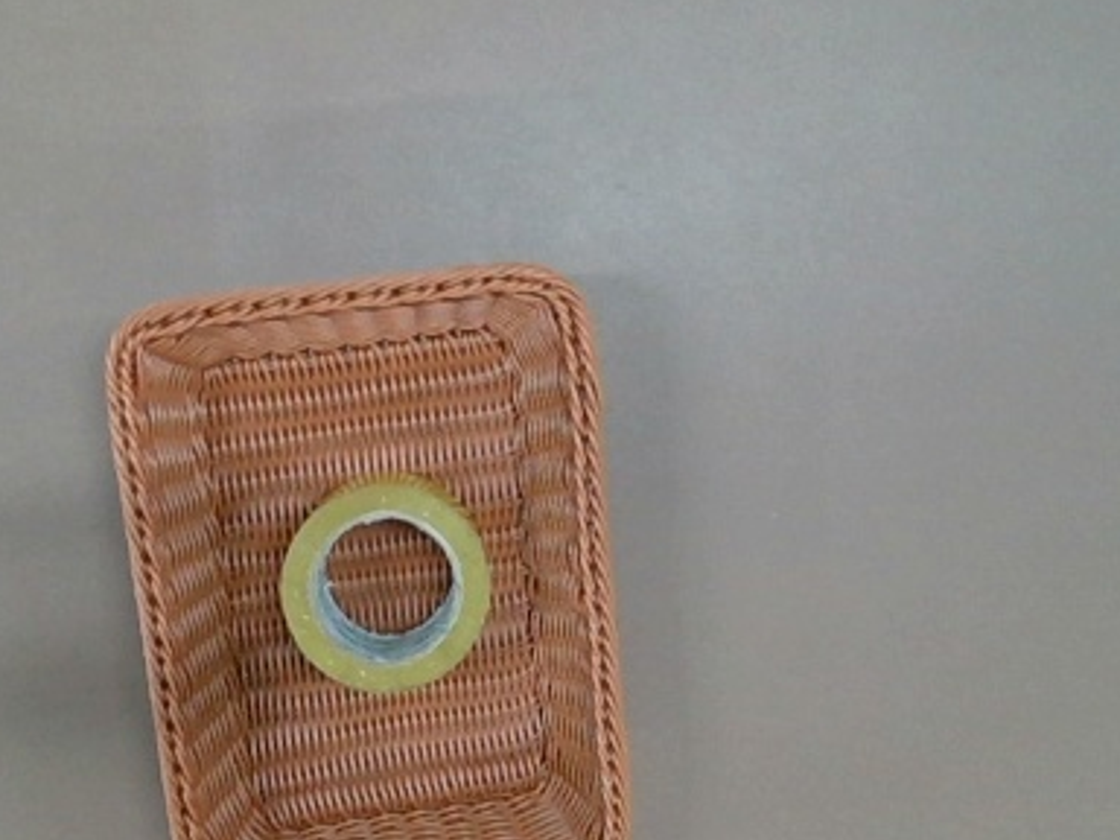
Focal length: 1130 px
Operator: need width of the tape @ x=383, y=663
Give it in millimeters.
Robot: 113 mm.
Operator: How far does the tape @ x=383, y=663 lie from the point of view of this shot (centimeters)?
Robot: 61.9 cm.
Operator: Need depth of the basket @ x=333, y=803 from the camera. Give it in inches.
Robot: 26.3 in.
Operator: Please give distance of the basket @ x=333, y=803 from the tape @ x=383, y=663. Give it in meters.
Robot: 0.107 m.
